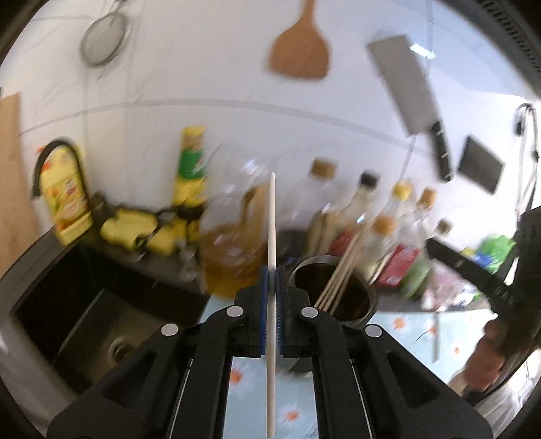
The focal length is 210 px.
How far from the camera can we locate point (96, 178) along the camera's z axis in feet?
1.466

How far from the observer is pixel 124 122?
35.5 cm

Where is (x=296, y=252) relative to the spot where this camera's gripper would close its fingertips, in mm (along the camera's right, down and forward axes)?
(41, 14, 183)

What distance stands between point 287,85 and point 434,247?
0.311 m

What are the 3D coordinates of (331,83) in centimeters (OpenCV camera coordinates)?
(10.1, -22.4, 27.7)

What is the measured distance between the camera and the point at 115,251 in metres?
0.383

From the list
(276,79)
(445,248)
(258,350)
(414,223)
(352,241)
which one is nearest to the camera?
(258,350)

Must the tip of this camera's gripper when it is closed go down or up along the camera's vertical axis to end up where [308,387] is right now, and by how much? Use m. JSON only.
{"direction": "down", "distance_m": 0.210}

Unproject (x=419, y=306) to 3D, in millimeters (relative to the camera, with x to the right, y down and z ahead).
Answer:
(359, 210, 374)

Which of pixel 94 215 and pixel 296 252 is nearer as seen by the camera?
pixel 296 252

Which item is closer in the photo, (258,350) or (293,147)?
(258,350)

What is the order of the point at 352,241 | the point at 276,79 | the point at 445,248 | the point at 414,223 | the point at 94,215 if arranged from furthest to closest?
1. the point at 94,215
2. the point at 414,223
3. the point at 276,79
4. the point at 352,241
5. the point at 445,248

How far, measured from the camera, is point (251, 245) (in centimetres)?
30.5

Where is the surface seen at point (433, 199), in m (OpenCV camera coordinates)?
(0.297, -0.037, 0.292)

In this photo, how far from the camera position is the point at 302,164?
35.7 cm

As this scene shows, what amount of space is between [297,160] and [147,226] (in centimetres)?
36.7

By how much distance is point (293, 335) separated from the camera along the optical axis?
6.8cm

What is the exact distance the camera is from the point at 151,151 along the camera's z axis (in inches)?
15.14

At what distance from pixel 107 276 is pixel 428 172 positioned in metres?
0.788

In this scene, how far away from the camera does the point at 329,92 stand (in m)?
0.286

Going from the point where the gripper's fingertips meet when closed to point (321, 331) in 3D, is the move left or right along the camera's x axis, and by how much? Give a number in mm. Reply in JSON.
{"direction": "right", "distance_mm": 18}

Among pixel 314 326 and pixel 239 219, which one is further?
pixel 239 219

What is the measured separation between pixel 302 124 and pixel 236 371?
1.317 ft

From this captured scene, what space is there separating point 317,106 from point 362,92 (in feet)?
0.275

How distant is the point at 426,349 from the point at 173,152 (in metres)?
0.665

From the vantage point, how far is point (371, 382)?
0.044 m

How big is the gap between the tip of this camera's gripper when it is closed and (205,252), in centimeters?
20.9
